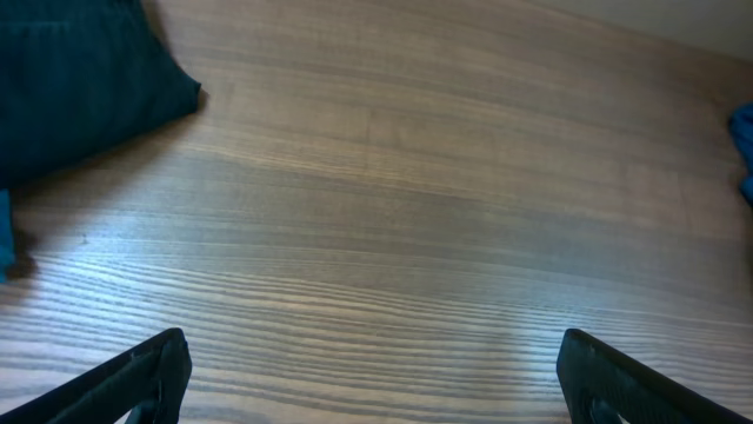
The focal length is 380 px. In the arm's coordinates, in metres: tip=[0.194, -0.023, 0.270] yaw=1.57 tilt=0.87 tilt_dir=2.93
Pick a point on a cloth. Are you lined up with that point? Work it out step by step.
Cloth: pixel (95, 86)
Where the gripper would land if lowered vertically: (303, 362)
Offset right in the image: about -0.203 m
Offset up in the image: about 0.224 m
Image right, in the arm's axes = (cos(yaw), sin(yaw)) = (cos(1.57), sin(1.57)) = (0.001, 1.000)
Image up, in the arm's axes = (-sin(yaw), cos(yaw)) = (-1.000, 0.001)
Move = offset right * image right + offset up * image up = -0.203 * (0.001, 1.000) + 0.224 * (-1.000, 0.001) = (-0.224, -0.203) m
New position = tip + move = (0.194, -0.023) + (-0.224, -0.203) = (-0.030, -0.226) m
Length of the move = sqrt((-0.224)^2 + (-0.203)^2) = 0.302 m
Lined up (within 0.02 m)? 0.302 >= 0.02, so no
